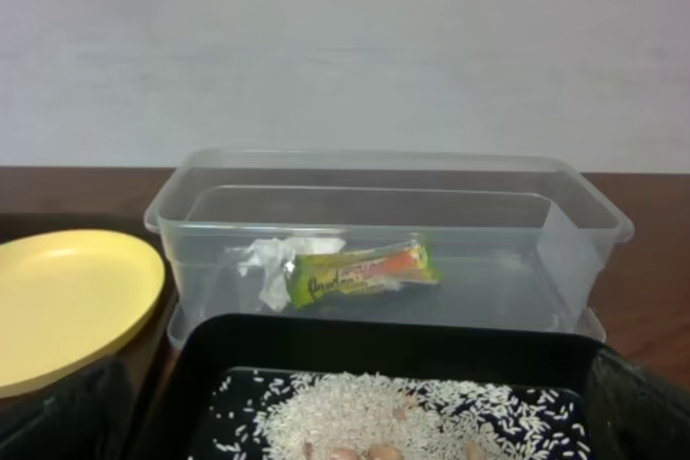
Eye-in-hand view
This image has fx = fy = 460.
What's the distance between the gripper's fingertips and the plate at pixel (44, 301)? 36.7 centimetres
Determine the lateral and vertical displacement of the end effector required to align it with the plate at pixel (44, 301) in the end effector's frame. left: 24.6 centimetres; down: 13.7 centimetres
